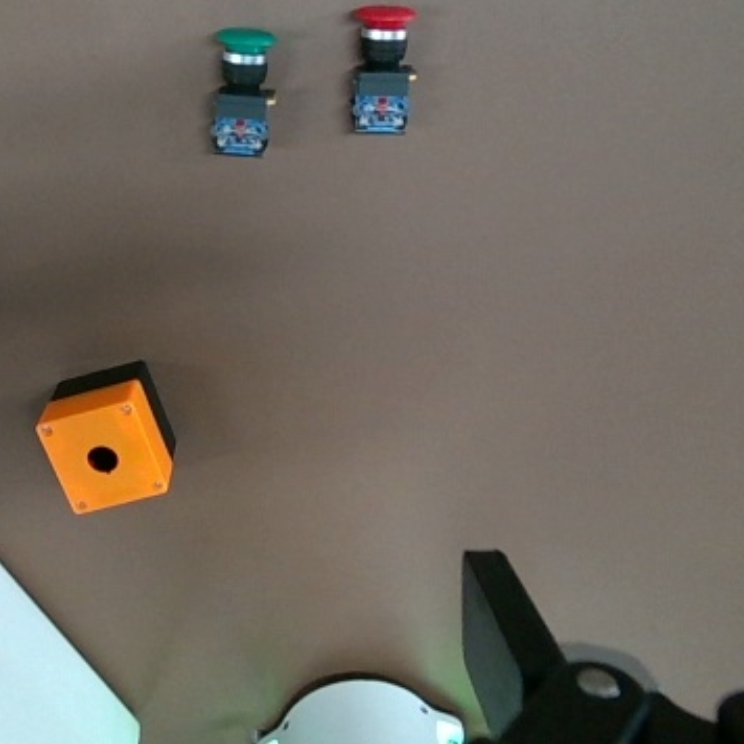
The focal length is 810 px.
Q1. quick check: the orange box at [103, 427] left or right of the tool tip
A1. left

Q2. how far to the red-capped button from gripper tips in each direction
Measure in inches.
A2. right 3.0 in, up 7.0 in, forward 14.0 in

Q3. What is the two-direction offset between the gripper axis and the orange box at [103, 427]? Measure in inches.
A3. left 4.2 in, down 3.6 in

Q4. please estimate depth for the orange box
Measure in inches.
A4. 21.9 in

